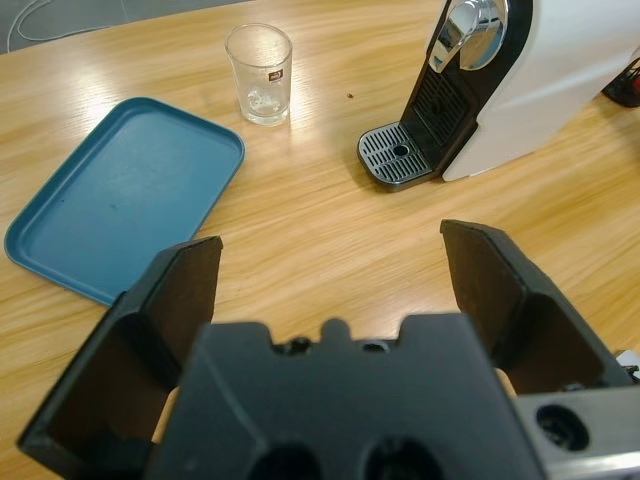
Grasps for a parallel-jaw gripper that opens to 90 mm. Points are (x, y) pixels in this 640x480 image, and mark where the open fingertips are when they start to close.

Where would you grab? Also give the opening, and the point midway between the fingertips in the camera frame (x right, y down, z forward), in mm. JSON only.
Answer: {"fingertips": [[221, 69], [299, 70]], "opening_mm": 90, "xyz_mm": [-77, -223, 349]}

